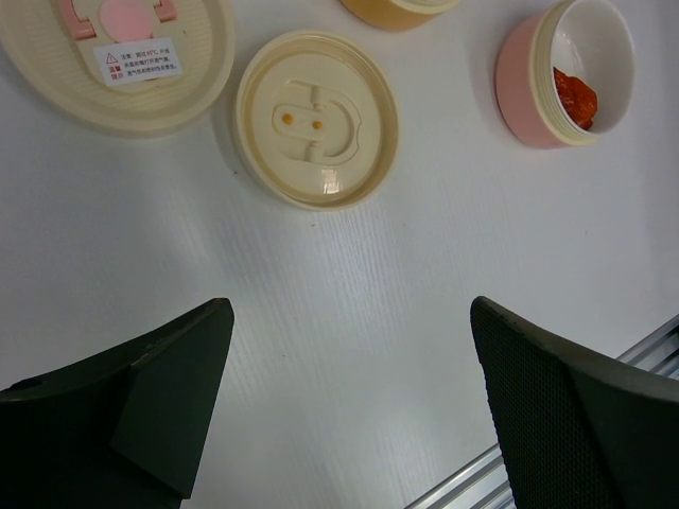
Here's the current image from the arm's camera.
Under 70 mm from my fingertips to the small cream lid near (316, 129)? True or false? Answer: False.
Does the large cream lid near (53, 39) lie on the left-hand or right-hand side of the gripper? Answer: Left.
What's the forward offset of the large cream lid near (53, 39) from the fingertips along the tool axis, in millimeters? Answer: 131 mm.
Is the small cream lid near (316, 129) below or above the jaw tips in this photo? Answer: Above.
